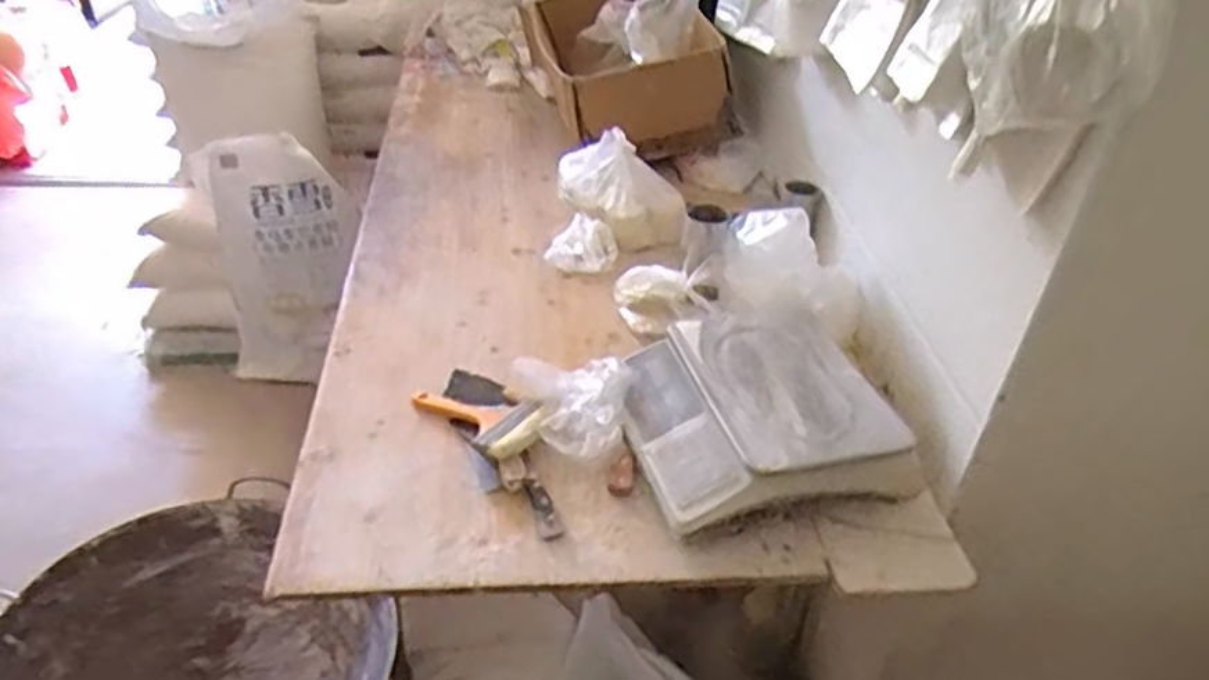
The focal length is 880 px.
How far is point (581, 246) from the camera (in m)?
1.56
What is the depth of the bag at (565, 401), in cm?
121.0
